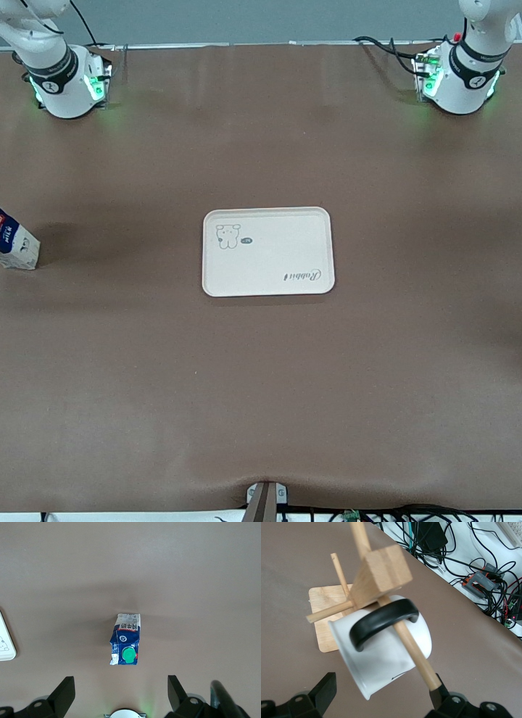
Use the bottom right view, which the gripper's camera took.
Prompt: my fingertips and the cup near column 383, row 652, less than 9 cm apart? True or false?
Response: true

